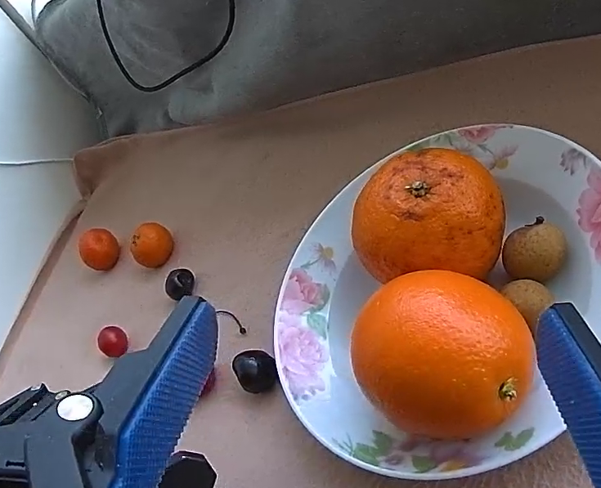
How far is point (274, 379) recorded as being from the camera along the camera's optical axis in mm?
276

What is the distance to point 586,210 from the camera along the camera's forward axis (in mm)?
196

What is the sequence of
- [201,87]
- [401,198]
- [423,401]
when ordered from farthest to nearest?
[201,87], [401,198], [423,401]

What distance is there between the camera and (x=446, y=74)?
312 mm

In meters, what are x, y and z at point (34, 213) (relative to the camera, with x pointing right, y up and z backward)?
(-0.319, 0.026, -0.544)

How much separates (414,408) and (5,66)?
570 mm

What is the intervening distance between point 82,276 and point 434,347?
42.9 centimetres

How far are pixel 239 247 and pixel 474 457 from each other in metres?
0.236

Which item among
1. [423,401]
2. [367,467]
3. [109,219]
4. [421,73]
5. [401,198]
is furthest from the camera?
[109,219]

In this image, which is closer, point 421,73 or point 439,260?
point 439,260

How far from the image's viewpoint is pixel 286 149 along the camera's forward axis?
15.48 inches

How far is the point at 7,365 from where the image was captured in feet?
1.608

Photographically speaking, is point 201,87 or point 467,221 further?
point 201,87

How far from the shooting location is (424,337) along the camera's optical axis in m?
0.161

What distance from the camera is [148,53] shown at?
0.415 m

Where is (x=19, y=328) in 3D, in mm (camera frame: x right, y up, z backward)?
(-327, -106, -515)

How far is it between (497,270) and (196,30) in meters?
0.293

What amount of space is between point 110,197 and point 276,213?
278mm

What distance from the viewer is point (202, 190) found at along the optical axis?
43.7 centimetres

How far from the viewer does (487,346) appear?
0.153 m

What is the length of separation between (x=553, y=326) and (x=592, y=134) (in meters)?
0.181

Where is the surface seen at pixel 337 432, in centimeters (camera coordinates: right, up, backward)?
(1.4, -8.2, -20.7)
